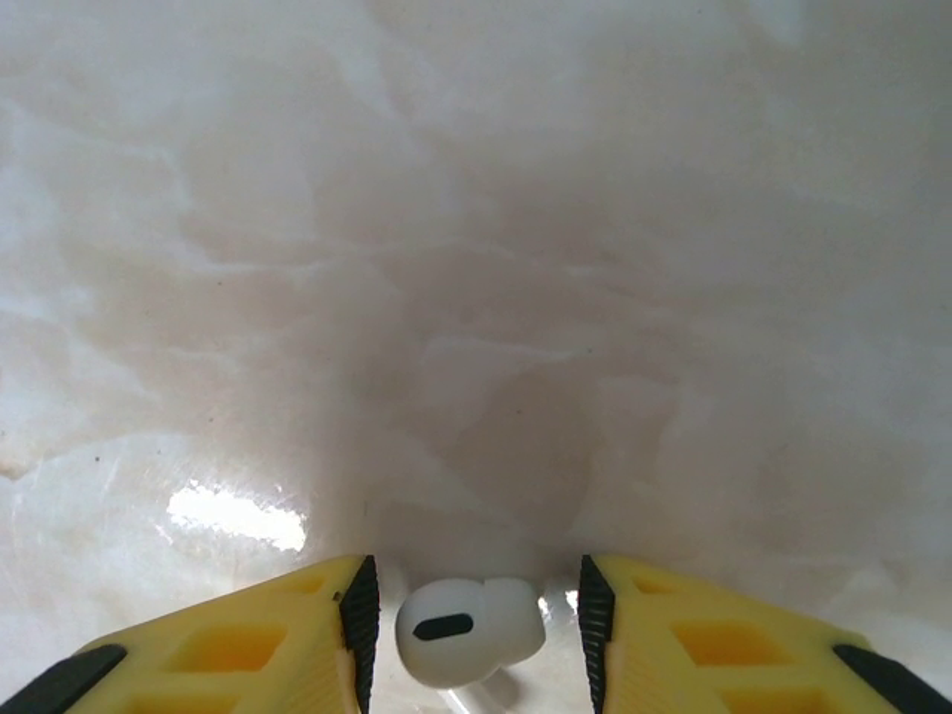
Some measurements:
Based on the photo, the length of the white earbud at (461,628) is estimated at 2.2 centimetres.
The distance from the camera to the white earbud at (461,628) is 8.3 centimetres.
